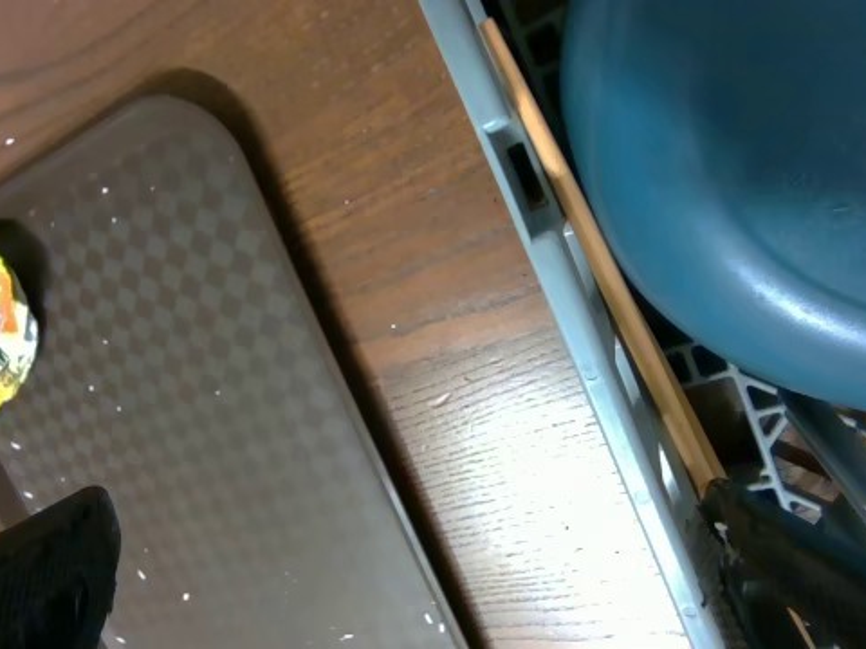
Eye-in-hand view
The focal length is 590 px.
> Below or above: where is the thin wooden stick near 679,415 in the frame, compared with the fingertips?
above
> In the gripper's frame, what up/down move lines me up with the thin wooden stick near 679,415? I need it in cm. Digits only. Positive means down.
3.6
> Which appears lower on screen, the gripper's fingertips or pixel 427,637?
pixel 427,637
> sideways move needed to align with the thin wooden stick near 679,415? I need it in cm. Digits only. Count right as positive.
9.3
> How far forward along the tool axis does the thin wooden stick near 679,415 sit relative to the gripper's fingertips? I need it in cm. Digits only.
9.0
